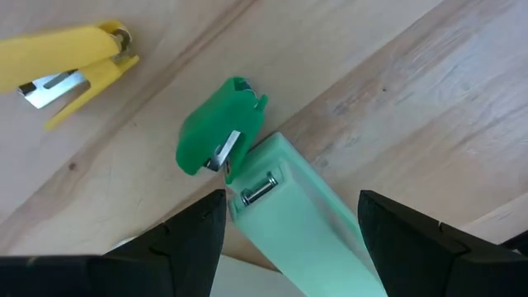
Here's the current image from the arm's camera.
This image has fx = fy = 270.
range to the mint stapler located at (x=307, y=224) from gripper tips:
17 mm
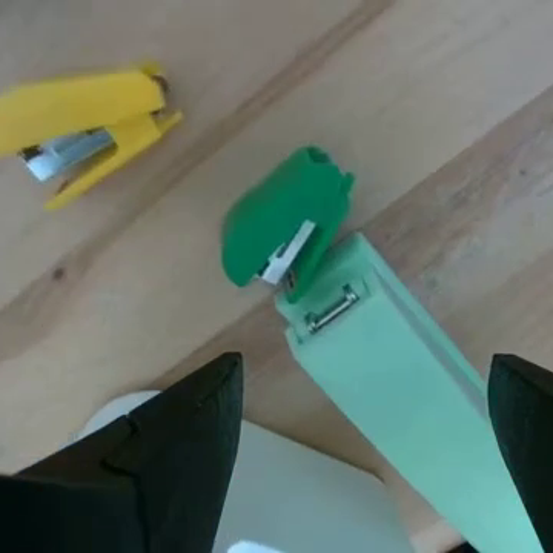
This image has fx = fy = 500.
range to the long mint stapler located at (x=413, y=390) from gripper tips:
23 mm
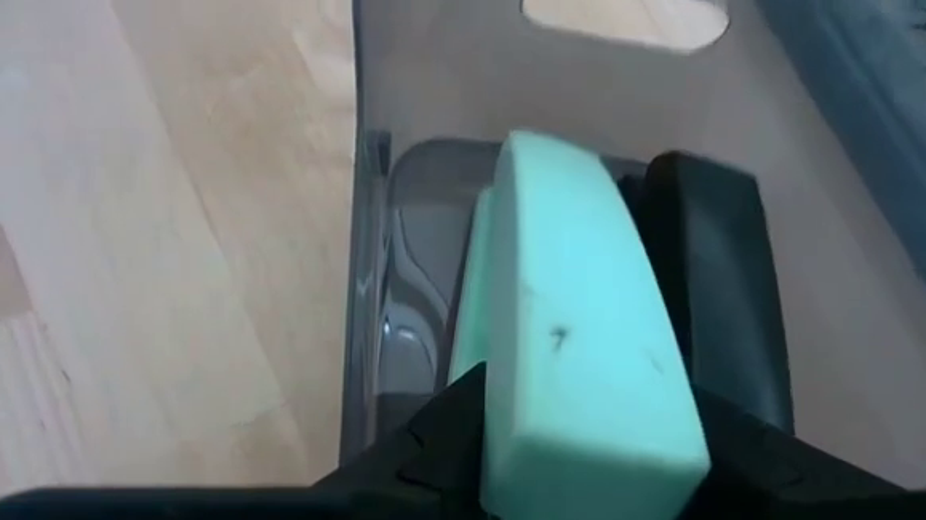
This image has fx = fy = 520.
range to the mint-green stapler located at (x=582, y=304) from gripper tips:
32 mm
